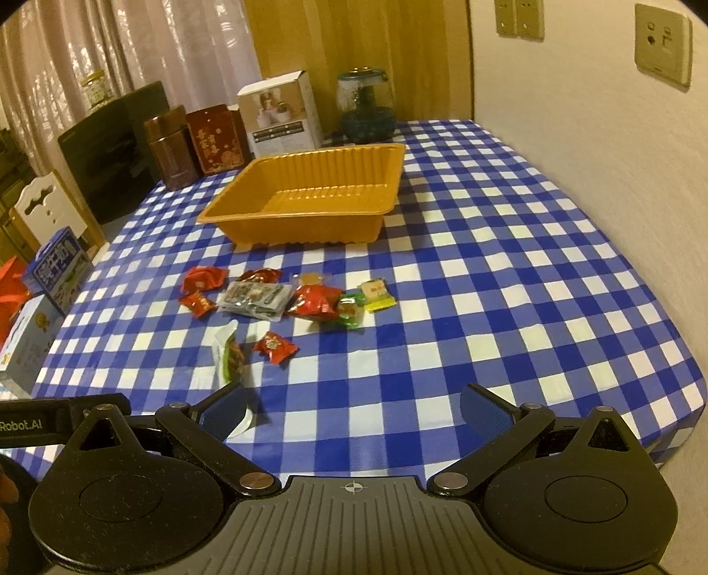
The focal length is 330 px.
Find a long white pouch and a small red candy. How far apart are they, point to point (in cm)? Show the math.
Long white pouch: at (230, 353), depth ≈ 29.9 cm
Small red candy: at (274, 347), depth ≈ 30.7 cm
Gap across the image ≈ 4.3 cm
Depth gap = 30.7 − 29.9 = 0.8 cm
Total distance = √(gap across the image² + depth gap²) = √(4.3² + 0.8²) = 4.4 cm
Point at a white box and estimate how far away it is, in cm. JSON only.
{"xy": [280, 117], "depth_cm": 58.7}
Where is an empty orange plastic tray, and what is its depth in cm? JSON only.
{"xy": [309, 224], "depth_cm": 40.1}
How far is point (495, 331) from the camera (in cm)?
29.7
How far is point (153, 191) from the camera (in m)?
0.72
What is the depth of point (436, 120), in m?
0.74
